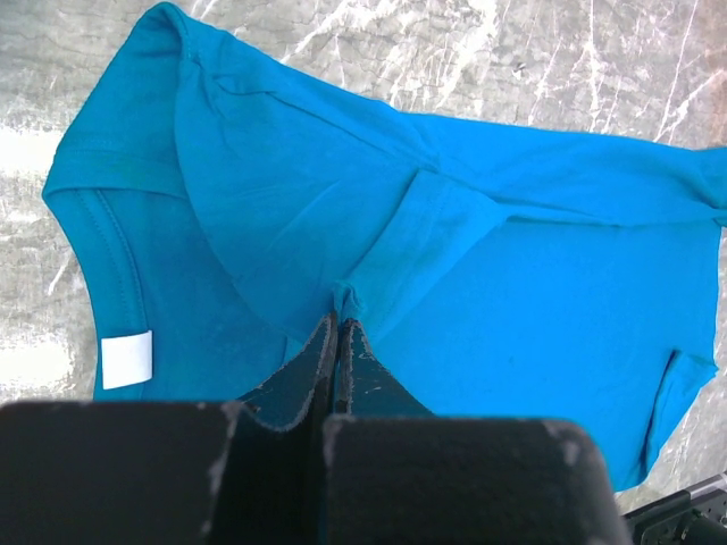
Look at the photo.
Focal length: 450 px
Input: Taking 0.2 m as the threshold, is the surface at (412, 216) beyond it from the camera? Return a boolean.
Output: True
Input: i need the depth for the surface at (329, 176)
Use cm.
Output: Approximately 26.4 cm.
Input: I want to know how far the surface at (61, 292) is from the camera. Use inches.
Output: 8.3 in.
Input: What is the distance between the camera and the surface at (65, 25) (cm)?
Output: Depth: 19.8 cm.
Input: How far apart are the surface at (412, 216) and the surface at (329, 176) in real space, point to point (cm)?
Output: 6.3 cm
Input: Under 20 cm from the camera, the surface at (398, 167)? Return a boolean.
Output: False
